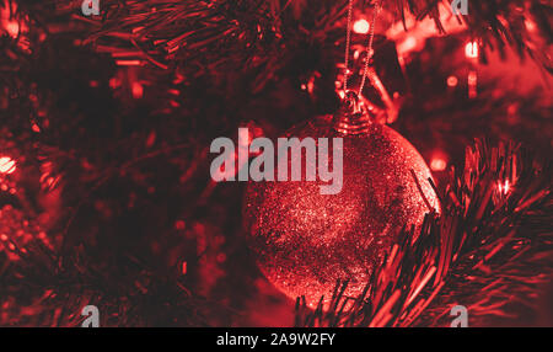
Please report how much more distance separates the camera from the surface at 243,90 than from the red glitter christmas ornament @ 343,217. 53 millimeters
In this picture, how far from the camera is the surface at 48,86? 261 millimeters
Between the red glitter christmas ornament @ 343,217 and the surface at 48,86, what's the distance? 131 millimeters
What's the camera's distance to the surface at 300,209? 210 millimeters
